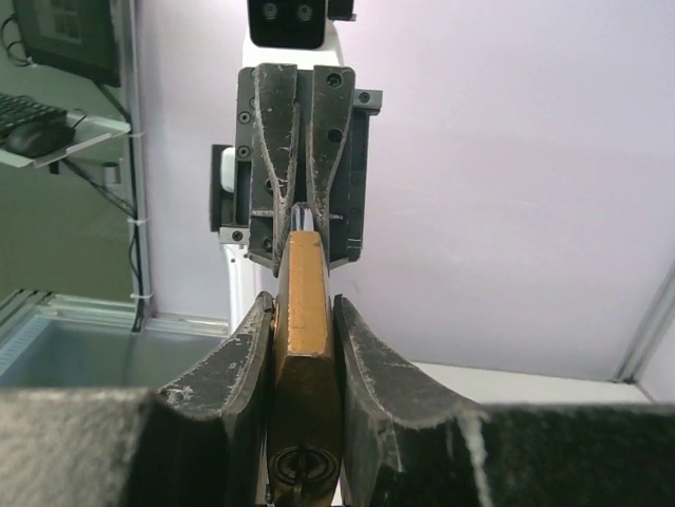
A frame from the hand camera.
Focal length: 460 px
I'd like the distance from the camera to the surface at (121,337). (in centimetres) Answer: 83.5 cm
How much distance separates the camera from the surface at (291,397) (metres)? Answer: 0.072 m
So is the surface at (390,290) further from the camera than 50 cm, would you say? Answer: yes
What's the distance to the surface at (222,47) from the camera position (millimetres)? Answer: 683 mm
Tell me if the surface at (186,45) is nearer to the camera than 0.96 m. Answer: yes
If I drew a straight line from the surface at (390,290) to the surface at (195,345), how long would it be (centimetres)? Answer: 39.2 cm
